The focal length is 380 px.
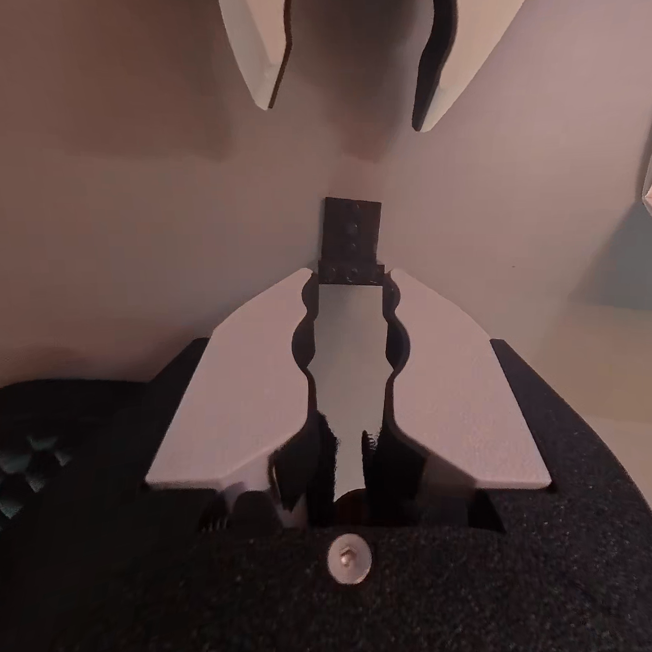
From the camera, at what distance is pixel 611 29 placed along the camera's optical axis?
13.8 centimetres

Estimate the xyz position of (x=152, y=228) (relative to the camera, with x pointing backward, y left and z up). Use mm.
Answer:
(-162, 71, 42)

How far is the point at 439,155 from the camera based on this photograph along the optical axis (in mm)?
153

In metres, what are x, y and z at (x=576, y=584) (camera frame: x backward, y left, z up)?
(-0.050, -0.033, -0.034)

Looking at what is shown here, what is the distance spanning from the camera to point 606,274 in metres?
0.166

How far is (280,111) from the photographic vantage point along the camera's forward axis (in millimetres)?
149

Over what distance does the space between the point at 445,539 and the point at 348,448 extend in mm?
140

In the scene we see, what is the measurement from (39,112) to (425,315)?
0.546 feet

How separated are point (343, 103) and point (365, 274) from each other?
0.074 metres

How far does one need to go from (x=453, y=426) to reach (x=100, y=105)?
6.77 inches

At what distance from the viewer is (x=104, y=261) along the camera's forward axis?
16.6cm

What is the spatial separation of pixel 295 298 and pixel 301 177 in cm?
7.1

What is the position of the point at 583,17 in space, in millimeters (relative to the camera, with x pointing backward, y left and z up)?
(-137, -107, 128)

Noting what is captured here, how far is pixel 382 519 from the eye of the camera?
0.192m

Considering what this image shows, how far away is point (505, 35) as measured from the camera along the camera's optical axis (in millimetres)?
139

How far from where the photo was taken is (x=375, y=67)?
0.144 m

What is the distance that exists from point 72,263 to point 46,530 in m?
0.134

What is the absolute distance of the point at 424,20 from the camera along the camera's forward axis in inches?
5.46
